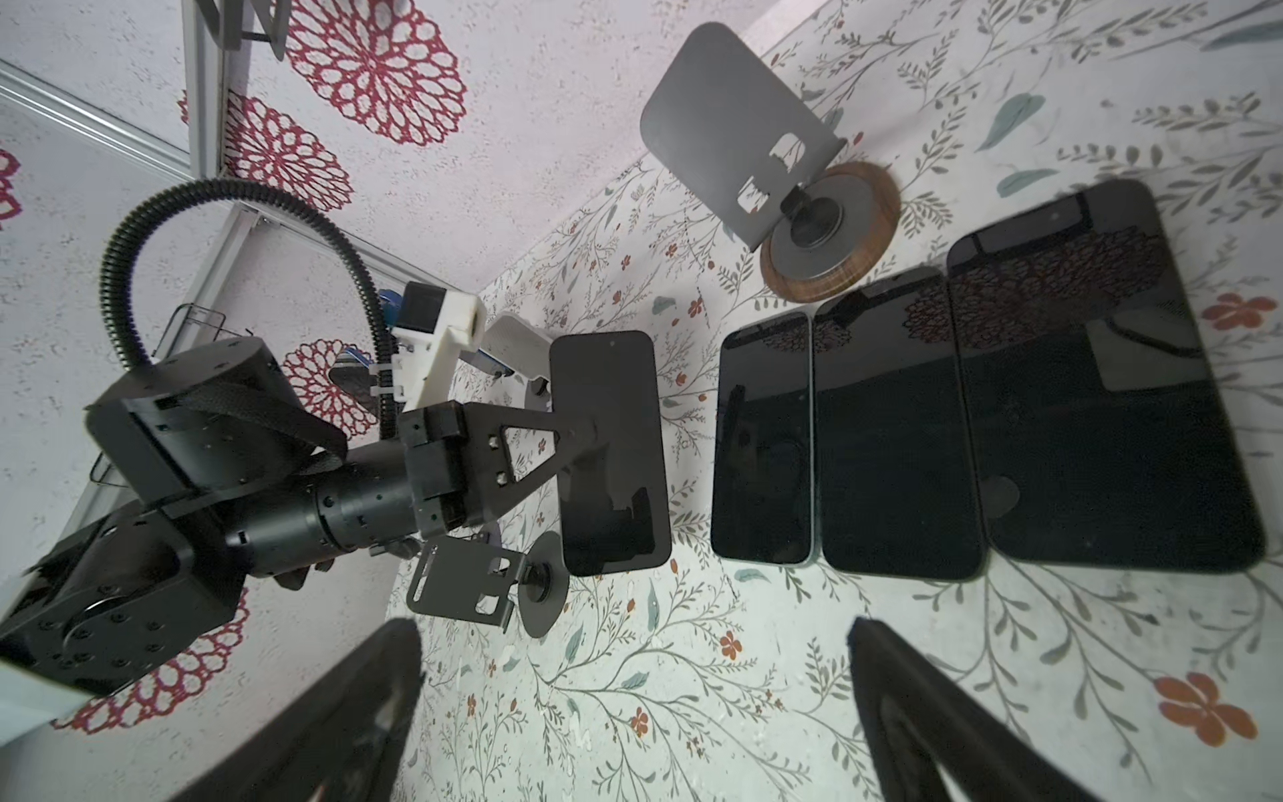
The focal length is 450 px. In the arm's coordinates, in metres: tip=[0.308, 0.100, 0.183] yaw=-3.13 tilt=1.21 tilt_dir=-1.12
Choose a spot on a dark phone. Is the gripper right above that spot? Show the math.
Dark phone: pixel (1111, 477)
Spot straight below the gripper: (919, 659)
Offset right in the image ≈ 0.083 m
Offset up in the image ≈ 0.052 m
Image right, in the arm's axes = (cos(yaw), sin(yaw)) = (cos(-3.13), sin(-3.13)) = (-1.000, -0.012)
Image up, in the arm's axes = (-sin(yaw), cos(yaw)) = (0.012, -1.000)
Move = offset right * image right + offset up * image up = 0.083 * (-1.000, -0.012) + 0.052 * (0.012, -1.000) = (-0.082, -0.053) m
New position = tip + move = (0.308, 0.100) + (-0.082, -0.053) = (0.226, 0.047) m
Length of the move = sqrt((-0.082)^2 + (-0.053)^2) = 0.098 m
Lined up (within 0.02 m)? 0.098 >= 0.02, so no
